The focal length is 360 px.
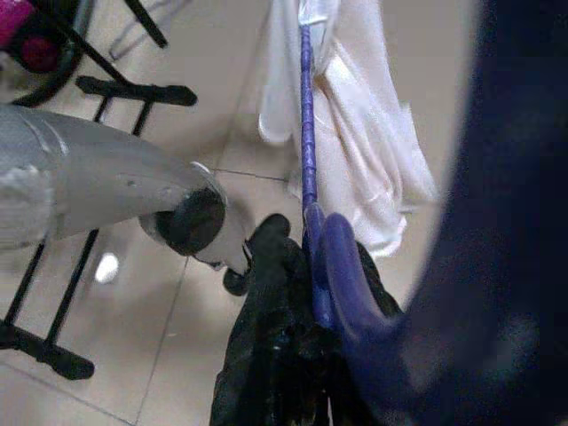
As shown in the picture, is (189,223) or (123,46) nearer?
(189,223)

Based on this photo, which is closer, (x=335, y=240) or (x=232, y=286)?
(x=335, y=240)

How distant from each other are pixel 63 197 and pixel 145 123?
0.73 m

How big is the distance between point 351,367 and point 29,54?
126.0 cm

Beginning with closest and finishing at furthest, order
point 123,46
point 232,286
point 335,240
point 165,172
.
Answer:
point 335,240, point 165,172, point 232,286, point 123,46

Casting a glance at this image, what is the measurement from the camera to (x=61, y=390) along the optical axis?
2.521ft

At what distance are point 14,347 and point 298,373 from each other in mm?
953

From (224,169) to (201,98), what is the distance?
208mm

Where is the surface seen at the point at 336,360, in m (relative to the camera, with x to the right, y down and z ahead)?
(0.009, 0.027, 0.062)

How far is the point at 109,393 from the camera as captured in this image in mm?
744

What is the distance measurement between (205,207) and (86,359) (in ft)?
2.02

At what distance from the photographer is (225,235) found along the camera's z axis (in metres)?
0.44

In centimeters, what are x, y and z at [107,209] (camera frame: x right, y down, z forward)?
(-14.1, 0.1, 28.3)

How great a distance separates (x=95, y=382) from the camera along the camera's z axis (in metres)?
0.76

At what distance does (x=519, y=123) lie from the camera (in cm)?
4.7

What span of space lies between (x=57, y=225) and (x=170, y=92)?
719 millimetres

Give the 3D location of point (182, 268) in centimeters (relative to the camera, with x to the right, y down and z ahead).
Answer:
(-22.3, 13.1, 77.5)

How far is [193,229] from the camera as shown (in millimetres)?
378

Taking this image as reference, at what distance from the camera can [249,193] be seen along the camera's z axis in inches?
31.08

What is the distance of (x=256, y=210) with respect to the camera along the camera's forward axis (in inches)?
30.51

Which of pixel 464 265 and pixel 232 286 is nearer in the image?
pixel 464 265

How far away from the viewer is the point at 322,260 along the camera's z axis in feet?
0.25

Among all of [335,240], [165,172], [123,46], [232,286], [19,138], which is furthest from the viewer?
[123,46]
